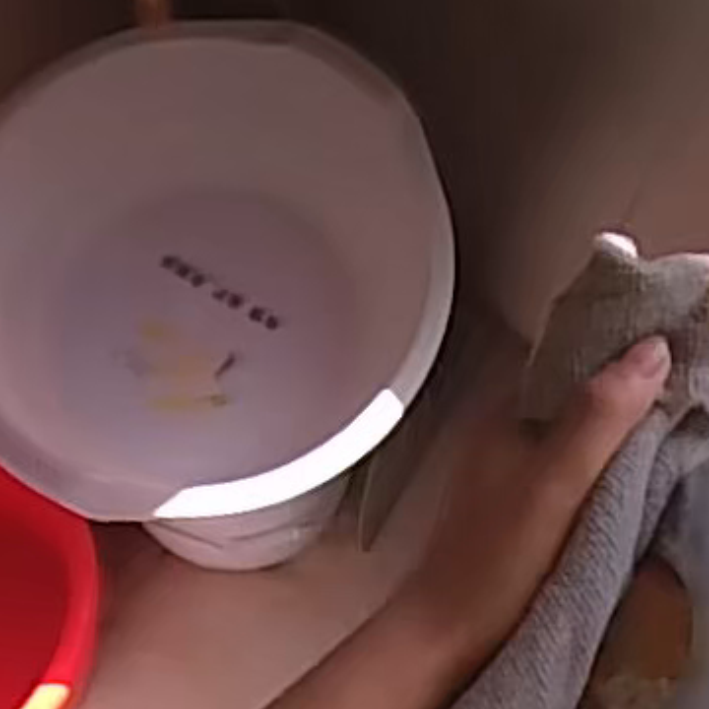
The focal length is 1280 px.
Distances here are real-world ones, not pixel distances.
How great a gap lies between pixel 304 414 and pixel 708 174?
1.283ft

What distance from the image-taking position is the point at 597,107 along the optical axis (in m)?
1.132

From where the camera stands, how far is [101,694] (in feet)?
4.459

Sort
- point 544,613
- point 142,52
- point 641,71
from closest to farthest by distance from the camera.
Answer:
point 544,613, point 142,52, point 641,71

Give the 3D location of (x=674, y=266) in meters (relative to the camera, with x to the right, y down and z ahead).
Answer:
(0.087, -0.023, 0.362)

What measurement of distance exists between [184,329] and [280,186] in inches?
5.87

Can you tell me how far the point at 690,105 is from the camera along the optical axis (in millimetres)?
1101

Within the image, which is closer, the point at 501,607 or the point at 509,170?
the point at 501,607

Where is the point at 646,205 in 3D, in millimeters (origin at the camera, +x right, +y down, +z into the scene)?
(250, -125, 1137)

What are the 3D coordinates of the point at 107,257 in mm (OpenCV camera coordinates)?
(-208, -81, 1085)

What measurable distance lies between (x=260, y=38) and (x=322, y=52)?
4.9 centimetres

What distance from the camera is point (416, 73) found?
1.194 meters

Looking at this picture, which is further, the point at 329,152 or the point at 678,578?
the point at 329,152

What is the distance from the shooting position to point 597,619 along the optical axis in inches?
13.11

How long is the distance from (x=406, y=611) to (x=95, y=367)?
77.5 cm

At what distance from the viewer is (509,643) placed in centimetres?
33.9

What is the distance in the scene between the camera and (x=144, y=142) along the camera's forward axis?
105.1cm

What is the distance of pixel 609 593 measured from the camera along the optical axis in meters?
0.335

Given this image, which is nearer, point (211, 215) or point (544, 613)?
point (544, 613)

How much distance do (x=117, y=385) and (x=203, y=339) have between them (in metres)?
0.086

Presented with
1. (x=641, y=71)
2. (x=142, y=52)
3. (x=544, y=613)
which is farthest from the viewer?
(x=641, y=71)

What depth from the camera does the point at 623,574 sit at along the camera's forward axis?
0.337m

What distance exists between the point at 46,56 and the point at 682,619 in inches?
34.28
